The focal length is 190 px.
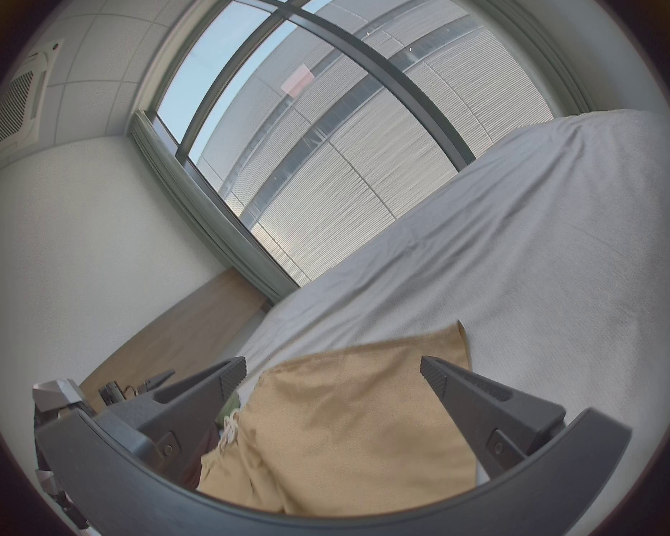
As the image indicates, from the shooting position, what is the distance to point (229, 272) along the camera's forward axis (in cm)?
131.9

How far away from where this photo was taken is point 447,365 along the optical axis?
74 millimetres

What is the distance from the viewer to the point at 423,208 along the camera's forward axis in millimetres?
703

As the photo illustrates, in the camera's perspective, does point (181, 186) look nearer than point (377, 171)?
No

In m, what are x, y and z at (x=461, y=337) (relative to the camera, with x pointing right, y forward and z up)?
(0.143, 0.179, -0.079)

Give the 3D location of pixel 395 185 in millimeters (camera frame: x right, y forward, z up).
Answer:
(354, 1012, 482)

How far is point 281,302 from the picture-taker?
133.5cm

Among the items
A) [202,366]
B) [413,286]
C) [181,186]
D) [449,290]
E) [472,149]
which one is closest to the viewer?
[449,290]

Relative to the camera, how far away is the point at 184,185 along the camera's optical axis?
1.113 m

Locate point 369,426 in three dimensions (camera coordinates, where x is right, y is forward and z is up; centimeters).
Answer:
(3.9, 16.9, -17.7)

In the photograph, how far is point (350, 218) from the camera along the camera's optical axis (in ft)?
3.800

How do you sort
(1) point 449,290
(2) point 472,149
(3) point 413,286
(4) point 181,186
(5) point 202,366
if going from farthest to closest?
(4) point 181,186 > (5) point 202,366 > (2) point 472,149 > (3) point 413,286 > (1) point 449,290

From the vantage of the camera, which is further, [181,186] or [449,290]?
[181,186]

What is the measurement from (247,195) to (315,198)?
1.819ft

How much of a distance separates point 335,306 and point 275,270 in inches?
35.87

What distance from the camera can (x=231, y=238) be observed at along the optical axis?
122.7cm

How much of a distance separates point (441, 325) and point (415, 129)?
3.612 ft

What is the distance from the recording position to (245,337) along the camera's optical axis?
1.144 metres

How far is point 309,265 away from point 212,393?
52.12 inches

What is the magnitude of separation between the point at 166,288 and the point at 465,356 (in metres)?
1.456

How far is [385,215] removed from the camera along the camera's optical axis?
110.0 cm

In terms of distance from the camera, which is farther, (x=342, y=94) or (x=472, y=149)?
(x=342, y=94)

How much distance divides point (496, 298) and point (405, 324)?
0.137 m
